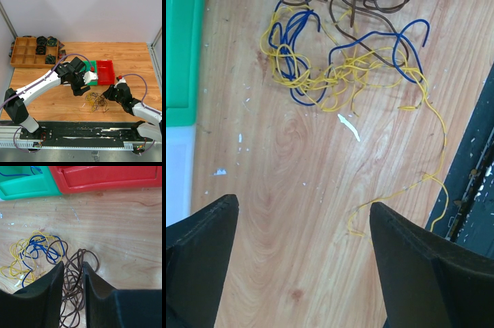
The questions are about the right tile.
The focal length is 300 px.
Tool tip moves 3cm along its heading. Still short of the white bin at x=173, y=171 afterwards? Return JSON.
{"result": true}
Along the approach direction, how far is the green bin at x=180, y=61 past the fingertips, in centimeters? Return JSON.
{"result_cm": 12.7}
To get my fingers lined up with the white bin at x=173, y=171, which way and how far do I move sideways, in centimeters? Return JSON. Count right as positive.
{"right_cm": -11.6}
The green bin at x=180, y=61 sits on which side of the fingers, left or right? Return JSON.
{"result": "left"}
